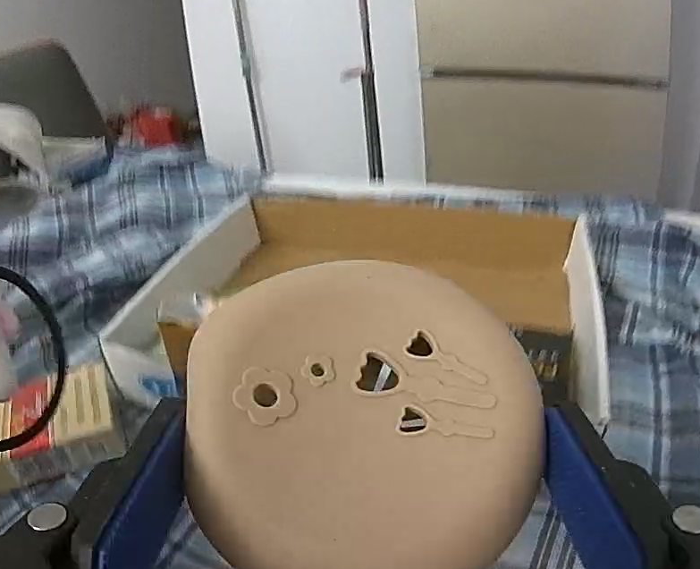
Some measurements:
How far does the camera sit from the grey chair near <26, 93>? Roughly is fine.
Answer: It's about 94 centimetres away.
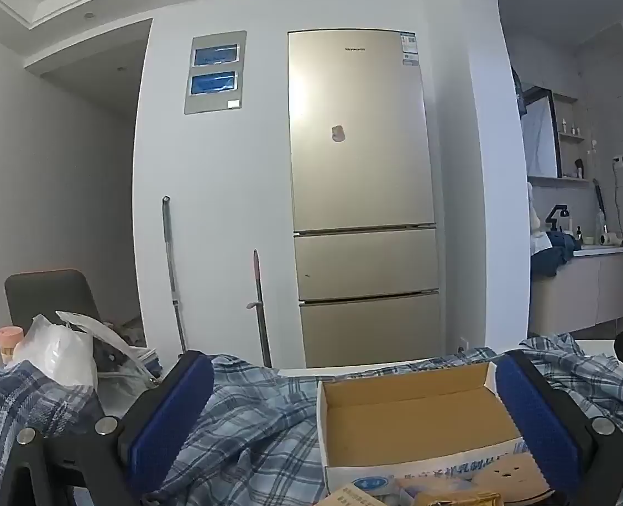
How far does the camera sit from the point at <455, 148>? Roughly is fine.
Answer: It's about 150 centimetres away.
